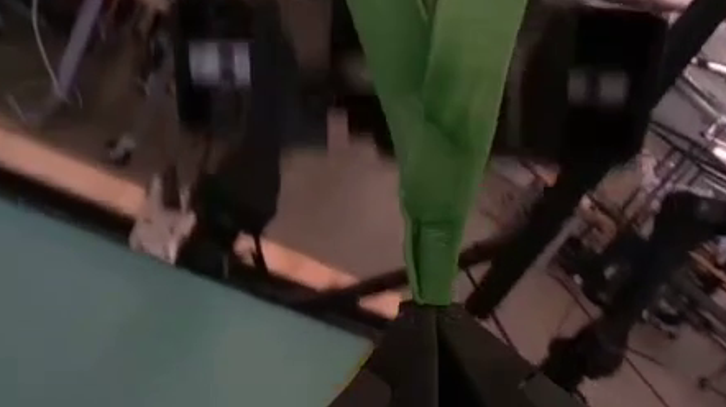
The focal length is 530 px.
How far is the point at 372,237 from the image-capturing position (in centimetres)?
356.8

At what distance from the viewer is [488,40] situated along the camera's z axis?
11.2cm

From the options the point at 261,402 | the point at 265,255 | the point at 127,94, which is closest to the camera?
the point at 261,402

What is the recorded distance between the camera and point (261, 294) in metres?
0.670

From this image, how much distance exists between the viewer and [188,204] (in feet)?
2.483

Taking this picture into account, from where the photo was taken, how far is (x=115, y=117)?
3073mm

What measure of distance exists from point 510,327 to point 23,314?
334.6cm

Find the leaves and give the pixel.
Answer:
[432, 86]

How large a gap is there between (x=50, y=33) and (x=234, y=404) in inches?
134.95

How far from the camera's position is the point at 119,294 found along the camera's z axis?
54.1 cm

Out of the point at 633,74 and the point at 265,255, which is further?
the point at 265,255

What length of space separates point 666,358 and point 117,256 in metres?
4.978

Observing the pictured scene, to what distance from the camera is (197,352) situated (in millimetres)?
533

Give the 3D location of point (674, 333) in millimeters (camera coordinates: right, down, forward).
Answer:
(2824, 1182, 4596)

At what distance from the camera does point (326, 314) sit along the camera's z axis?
0.696 meters

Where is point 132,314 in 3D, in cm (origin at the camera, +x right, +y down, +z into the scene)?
(-22.6, 10.9, 52.7)

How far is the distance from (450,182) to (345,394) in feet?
0.188

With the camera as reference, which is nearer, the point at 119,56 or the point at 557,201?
the point at 557,201
